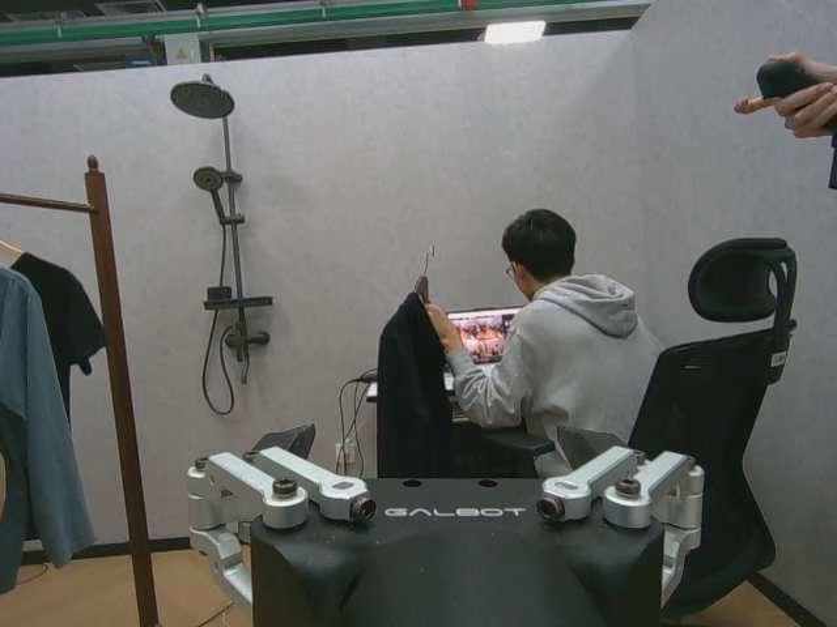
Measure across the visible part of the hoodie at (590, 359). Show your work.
Actual size ≈ 46.6 cm
Endpoints: (494, 427), (643, 323)
Apparent size = sqrt((643 - 494)^2 + (427 - 323)^2) = 182 px
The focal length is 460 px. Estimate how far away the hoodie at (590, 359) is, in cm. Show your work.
Distance from the camera = focal length * actual size / apparent size = 460 * 46.6 / 182 = 117.8 cm
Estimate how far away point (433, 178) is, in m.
2.045
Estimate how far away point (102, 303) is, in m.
1.244
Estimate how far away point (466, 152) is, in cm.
205.8
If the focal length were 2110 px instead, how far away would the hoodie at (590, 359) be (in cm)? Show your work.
Distance from the camera = focal length * actual size / apparent size = 2110 * 46.6 / 182 = 540.3 cm
